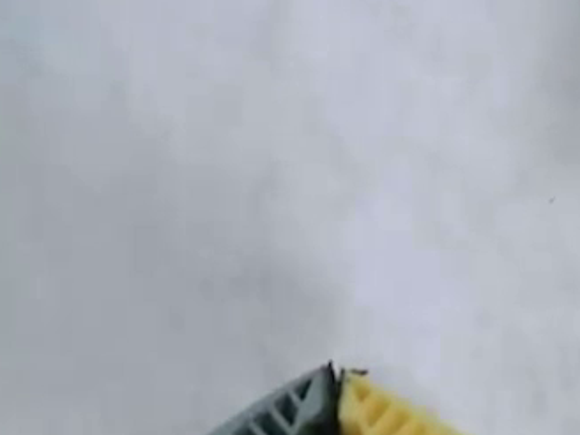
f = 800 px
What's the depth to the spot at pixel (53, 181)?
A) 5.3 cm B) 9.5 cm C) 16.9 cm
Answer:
C
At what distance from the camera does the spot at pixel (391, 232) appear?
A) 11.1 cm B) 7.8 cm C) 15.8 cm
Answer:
C
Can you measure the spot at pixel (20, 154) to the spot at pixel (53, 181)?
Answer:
0.9 cm
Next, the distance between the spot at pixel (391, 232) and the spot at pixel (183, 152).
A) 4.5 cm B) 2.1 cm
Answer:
A
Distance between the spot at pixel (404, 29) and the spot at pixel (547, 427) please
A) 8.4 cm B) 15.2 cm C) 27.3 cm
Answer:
A
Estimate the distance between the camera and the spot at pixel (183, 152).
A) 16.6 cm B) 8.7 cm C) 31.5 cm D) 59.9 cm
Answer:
A
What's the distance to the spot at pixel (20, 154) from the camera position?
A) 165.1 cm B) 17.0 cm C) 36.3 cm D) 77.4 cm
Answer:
B
